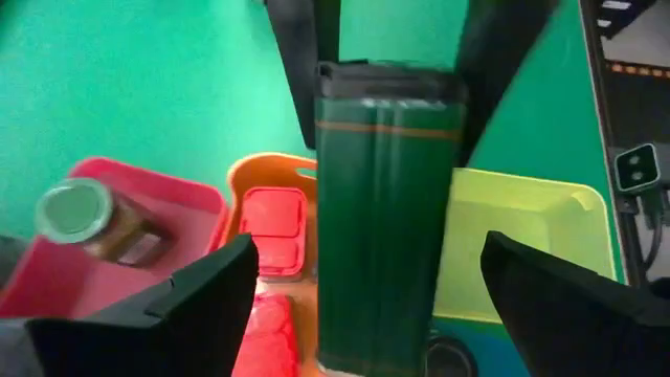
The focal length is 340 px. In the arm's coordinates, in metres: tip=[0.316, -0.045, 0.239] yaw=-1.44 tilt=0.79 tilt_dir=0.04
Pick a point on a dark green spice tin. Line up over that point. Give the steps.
Dark green spice tin: at (386, 211)
Spot straight below the gripper: (369, 250)
Gap right in the image ≈ -0.003 m
Gap up in the image ≈ -0.003 m
Image right, in the arm's axes = (cos(yaw), sin(yaw)) = (cos(-1.44), sin(-1.44)) = (0.130, -0.991)
Image up, in the arm's axes = (-sin(yaw), cos(yaw)) = (0.991, 0.130)
Move = gap right × image right + gap up × image up = -0.003 × (0.130, -0.991) + (-0.003) × (0.991, 0.130) = (-0.003, 0.003) m
New position = tip + move = (0.316, -0.045) + (-0.003, 0.003) = (0.313, -0.042) m
Distance to move = √((-0.003)² + 0.003²) = 0.004 m
Lined up already (within 0.02 m)? 0.004 < 0.02, so yes
